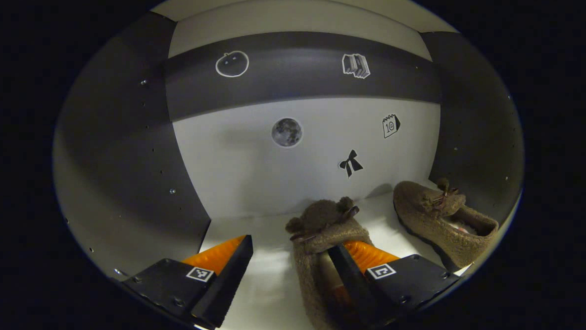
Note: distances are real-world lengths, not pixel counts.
Find the distance between the point at column 191, row 189 and the point at column 355, row 145.
26.2 cm
For this image, determine the depth of the point at column 288, row 238.
21.2 cm
Depth to the point at column 303, row 143, please.
20.5 cm
Tell me the distance between the point at column 288, row 238 and the point at column 373, row 125.
22.6 cm
